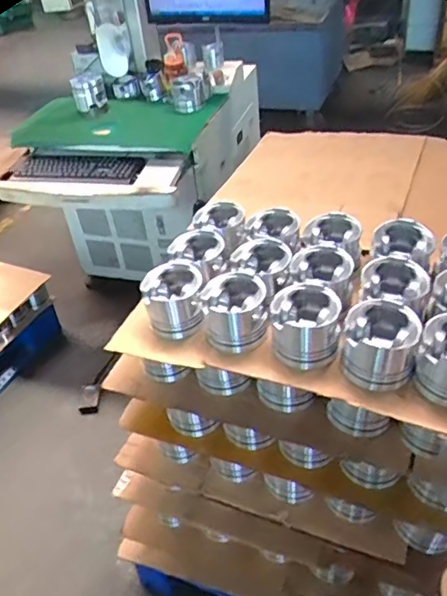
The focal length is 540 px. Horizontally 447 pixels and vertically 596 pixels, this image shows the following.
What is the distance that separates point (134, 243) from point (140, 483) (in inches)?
49.44

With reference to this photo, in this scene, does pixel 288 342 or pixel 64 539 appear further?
pixel 64 539

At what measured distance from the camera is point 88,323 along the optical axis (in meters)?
2.56

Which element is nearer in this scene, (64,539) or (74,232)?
(64,539)

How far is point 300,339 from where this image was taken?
88.8cm

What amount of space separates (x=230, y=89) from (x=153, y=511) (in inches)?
57.18

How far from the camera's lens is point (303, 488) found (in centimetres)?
105.5

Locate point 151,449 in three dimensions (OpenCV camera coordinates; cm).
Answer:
(-15.1, 31.4, 112.9)

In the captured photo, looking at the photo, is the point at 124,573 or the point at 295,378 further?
the point at 124,573

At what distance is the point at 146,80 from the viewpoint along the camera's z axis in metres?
1.97

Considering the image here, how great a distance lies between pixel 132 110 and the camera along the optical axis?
189.4 cm

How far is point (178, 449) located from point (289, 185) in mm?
839

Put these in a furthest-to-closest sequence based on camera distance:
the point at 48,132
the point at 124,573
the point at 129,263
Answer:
the point at 129,263
the point at 48,132
the point at 124,573

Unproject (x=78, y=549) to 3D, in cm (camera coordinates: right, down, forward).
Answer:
(-41.5, 71.7, 154.9)

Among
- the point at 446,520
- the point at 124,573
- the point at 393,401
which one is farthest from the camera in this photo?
the point at 124,573

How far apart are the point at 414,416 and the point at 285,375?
8.10 inches

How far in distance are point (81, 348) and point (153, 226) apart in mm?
583

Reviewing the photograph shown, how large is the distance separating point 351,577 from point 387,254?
26.03 inches

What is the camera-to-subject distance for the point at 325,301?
0.93 meters

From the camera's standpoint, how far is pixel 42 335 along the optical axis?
2132 millimetres

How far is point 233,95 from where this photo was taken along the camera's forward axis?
1985 millimetres

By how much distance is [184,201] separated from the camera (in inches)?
74.65

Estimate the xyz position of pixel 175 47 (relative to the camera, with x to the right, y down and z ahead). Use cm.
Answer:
(-16.9, -87.5, 184.6)
